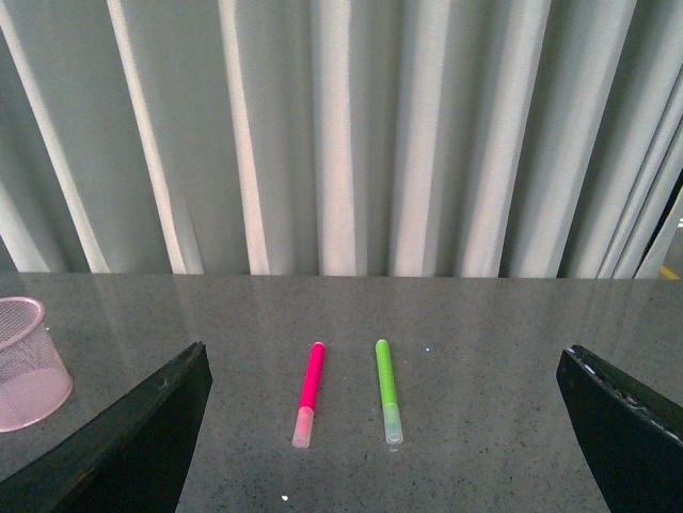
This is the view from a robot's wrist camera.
Q1. From the gripper's perspective, how far above or below its aim is the pink pen at (311, 392)? No need to be exact.
A1. Just 0.26 metres down.

Q2. From the gripper's perspective, how far above or below its aim is the pink cup at (31, 364)? No need to be exact.
A2. Just 0.21 metres down.

Q3. Left or right of the claw is the pink cup at (31, 364)?
A3. Pretty sure it's left.

Q4. Q: lateral offset of the pink pen at (311, 392) from the end effector's fingertips. No need to be exact.
A4. Looks like 0.04 metres left.

